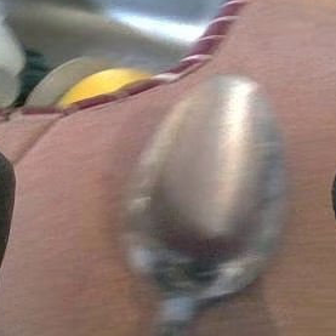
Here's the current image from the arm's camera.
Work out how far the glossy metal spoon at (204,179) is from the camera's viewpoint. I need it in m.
0.12 m.

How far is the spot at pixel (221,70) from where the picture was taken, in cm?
19 cm.

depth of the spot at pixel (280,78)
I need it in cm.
19 cm.

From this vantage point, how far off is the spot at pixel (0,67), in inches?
15 in.

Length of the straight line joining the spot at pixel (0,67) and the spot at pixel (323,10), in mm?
264 mm.

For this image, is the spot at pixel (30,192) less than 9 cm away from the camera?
Nope.

